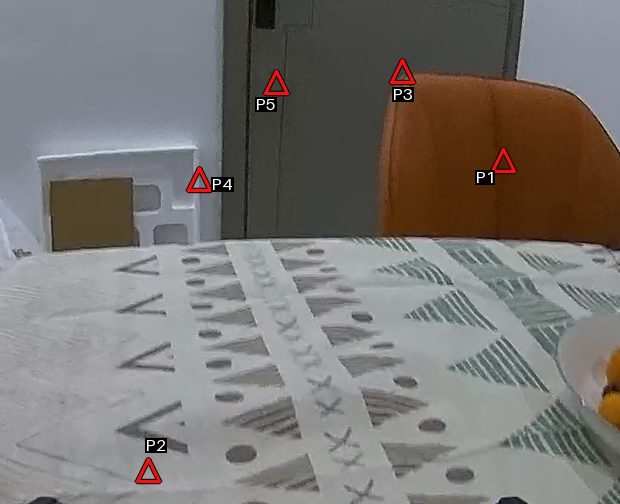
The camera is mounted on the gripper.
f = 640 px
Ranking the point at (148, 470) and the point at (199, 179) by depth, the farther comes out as the point at (199, 179).
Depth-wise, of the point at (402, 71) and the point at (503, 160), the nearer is the point at (503, 160).
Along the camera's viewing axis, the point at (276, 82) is 1.81 m out.
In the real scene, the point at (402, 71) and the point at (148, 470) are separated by 1.70 m, point to point.
